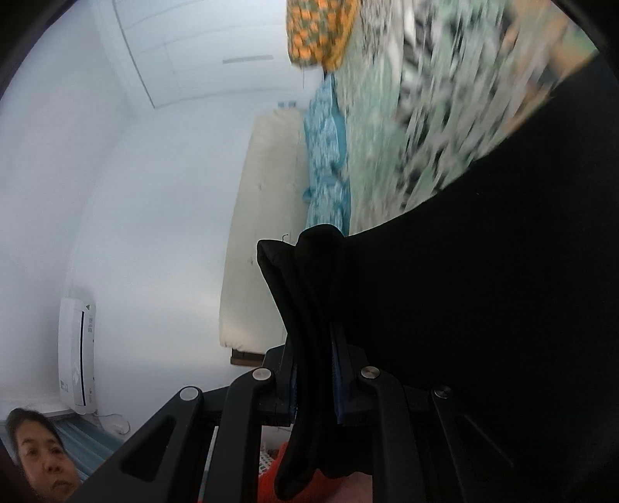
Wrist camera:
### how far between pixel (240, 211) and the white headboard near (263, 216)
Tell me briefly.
Around 0.144 meters, point to point.

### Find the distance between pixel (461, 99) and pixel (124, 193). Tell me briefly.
About 2.078 meters.

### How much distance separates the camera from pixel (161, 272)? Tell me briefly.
Roughly 1.233 meters.

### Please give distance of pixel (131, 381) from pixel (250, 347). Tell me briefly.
About 0.880 meters, straight-line.

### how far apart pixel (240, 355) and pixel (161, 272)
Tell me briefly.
Roughly 0.690 meters in a straight line.

